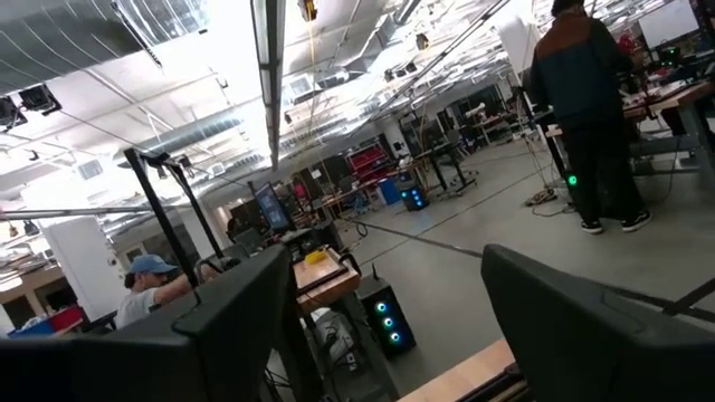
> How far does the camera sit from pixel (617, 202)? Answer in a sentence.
In camera coordinates, pixel (617, 202) has a depth of 286.0 centimetres.
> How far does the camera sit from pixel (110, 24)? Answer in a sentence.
In camera coordinates, pixel (110, 24) has a depth of 213.2 centimetres.
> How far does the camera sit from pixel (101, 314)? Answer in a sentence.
In camera coordinates, pixel (101, 314) has a depth of 425.7 centimetres.
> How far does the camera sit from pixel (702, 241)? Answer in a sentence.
In camera coordinates, pixel (702, 241) has a depth of 220.0 centimetres.
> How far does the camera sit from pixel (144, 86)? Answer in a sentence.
In camera coordinates, pixel (144, 86) has a depth of 384.7 centimetres.
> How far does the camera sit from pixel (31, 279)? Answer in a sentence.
In camera coordinates, pixel (31, 279) has a depth of 435.5 centimetres.
